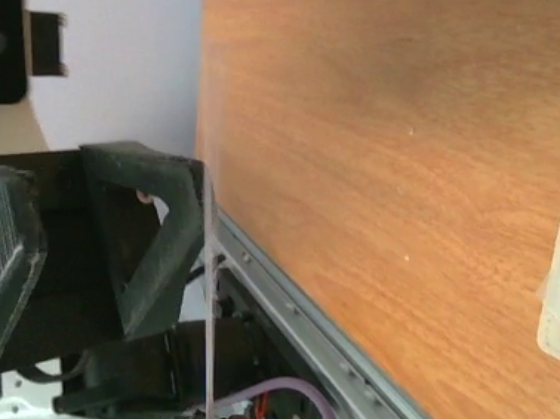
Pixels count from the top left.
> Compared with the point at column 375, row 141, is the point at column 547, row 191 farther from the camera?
No.
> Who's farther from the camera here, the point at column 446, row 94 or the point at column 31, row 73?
The point at column 446, row 94.
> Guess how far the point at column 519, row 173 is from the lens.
0.231 m.
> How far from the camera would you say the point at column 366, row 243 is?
0.329 m.
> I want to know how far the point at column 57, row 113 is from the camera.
0.635 m.
